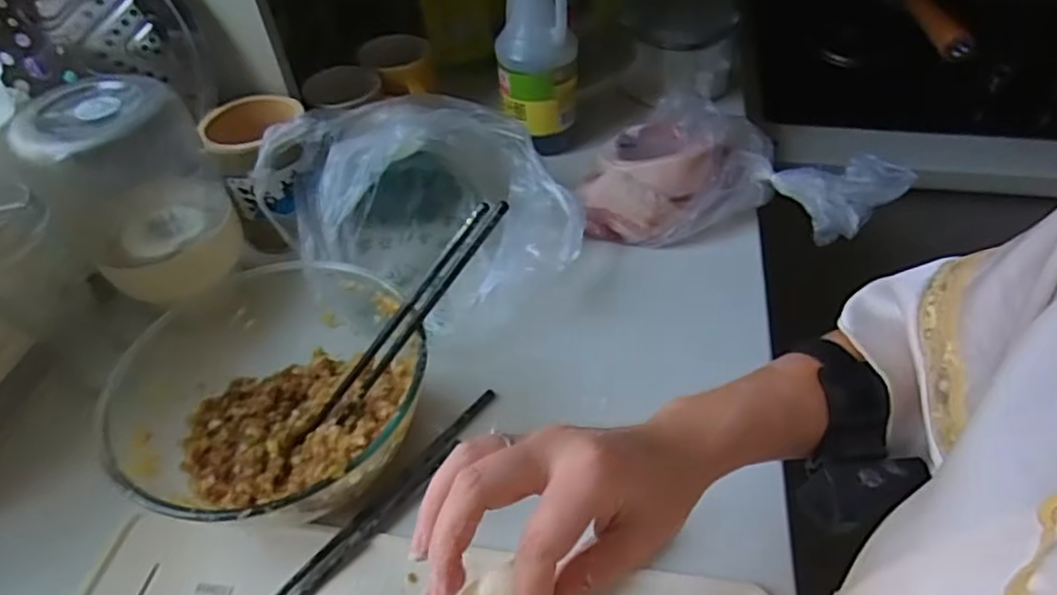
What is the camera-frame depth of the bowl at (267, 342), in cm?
46.5
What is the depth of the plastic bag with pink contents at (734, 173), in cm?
66.6
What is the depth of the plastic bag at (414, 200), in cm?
60.9
